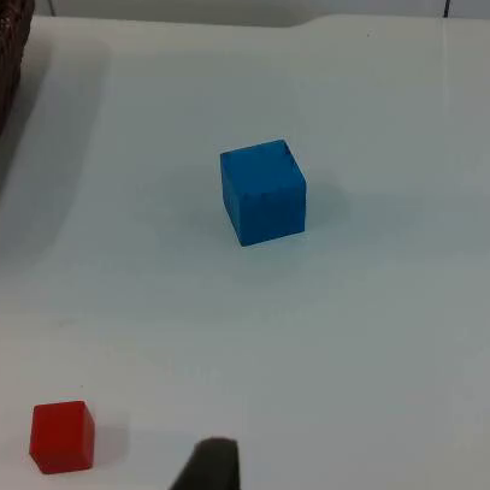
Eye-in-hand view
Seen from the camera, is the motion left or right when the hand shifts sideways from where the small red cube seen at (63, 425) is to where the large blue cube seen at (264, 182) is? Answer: right
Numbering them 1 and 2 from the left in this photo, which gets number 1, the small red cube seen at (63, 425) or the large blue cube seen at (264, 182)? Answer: the small red cube
